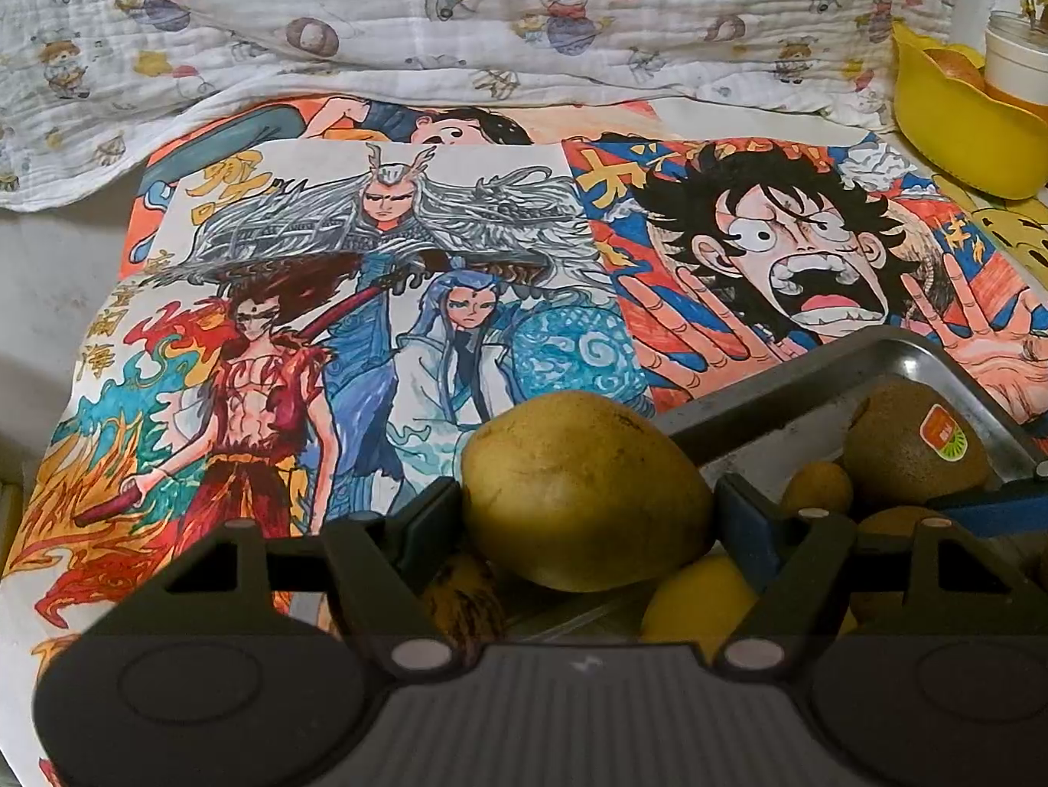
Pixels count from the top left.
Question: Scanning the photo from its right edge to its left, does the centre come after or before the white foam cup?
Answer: after

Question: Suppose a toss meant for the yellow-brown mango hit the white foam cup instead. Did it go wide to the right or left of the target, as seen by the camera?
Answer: right

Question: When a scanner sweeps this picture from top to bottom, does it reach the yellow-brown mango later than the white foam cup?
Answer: yes

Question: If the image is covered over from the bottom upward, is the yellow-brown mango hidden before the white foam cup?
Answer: yes

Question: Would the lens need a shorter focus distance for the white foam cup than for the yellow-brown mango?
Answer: no

